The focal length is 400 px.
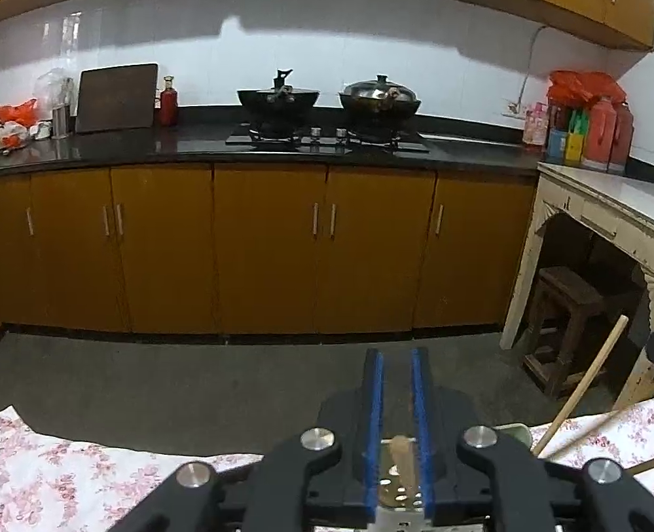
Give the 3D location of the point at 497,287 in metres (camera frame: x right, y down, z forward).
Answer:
(0.705, 0.093, 1.568)

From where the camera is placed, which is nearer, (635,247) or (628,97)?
(635,247)

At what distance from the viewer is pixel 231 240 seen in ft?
4.51

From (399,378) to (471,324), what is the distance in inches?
17.75

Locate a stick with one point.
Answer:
(400, 458)

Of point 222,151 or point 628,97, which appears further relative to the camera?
point 628,97

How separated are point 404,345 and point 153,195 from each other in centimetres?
113.2

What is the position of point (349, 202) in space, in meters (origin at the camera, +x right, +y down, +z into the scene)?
(0.073, -0.215, 1.349)

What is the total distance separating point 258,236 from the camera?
1377 mm

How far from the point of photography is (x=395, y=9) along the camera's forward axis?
1543 mm

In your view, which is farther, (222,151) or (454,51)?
(454,51)

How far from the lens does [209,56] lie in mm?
1578

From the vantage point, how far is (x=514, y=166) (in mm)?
1330

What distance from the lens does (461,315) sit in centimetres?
162.1

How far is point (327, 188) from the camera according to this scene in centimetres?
132.1

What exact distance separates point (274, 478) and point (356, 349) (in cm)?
155.1

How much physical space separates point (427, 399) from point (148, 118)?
1.88 meters

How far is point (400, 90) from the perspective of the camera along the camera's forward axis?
4.589 feet
